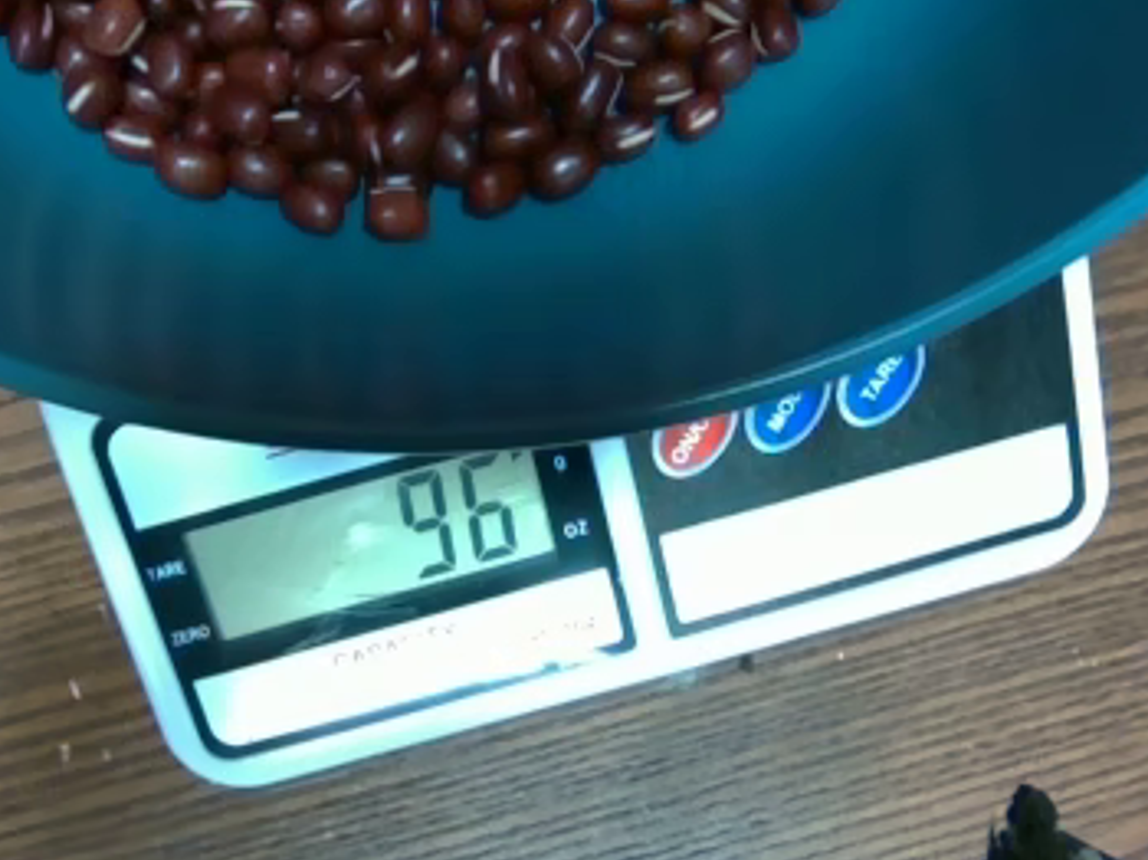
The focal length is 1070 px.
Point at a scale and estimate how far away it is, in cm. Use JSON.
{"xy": [375, 599], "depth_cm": 16.0}
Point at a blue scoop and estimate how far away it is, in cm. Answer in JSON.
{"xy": [1054, 50], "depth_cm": 9.4}
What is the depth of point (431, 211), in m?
0.124
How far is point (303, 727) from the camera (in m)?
0.163
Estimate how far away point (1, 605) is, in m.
0.173
